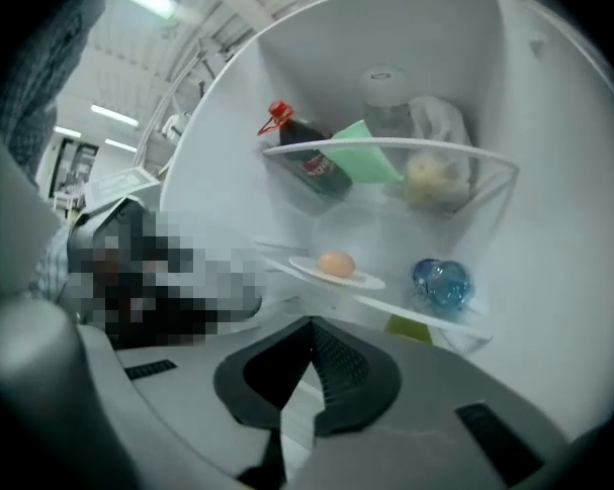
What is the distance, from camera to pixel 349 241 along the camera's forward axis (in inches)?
17.96

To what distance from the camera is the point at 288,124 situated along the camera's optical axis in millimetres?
230

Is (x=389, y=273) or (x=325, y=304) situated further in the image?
(x=325, y=304)

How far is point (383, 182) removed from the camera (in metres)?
0.276

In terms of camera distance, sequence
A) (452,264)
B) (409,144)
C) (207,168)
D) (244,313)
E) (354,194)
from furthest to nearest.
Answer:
(354,194), (207,168), (452,264), (409,144), (244,313)

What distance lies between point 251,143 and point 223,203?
0.126 meters

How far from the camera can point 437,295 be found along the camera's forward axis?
17.4cm

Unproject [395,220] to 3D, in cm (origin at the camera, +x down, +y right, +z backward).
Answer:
(-6.9, 24.6, -39.0)

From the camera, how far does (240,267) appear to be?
1.007 feet

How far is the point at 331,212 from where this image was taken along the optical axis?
493 millimetres

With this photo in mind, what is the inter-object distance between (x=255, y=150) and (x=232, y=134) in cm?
5.5

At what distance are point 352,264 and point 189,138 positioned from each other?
311mm

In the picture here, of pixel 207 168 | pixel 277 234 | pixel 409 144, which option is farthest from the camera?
pixel 277 234

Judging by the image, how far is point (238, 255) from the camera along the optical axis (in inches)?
11.71

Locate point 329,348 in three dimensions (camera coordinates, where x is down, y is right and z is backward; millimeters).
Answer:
(62, 13, -82)

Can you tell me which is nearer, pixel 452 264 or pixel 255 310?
pixel 255 310

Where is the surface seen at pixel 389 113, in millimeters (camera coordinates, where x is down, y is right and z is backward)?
(-314, 194, -269)

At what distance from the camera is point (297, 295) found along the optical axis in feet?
1.712

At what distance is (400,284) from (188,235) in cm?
48.0

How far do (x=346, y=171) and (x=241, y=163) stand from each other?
0.656 ft

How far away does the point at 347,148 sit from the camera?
203 millimetres

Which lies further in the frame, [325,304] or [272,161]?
[325,304]

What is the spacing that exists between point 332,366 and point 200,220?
0.853 feet
